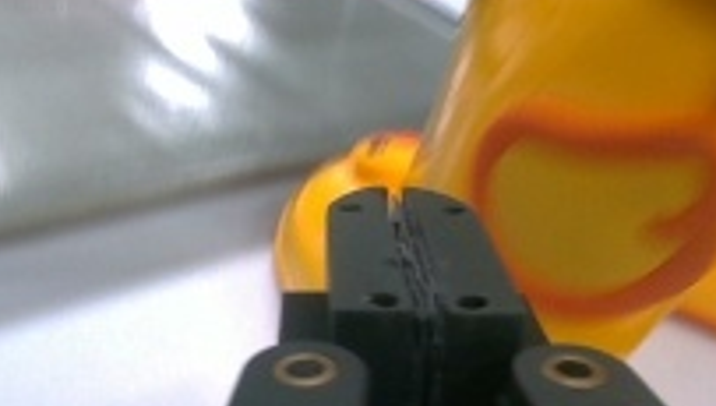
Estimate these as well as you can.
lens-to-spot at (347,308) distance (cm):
8.3
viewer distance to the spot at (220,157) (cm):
38.3
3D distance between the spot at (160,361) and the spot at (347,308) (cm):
19.8
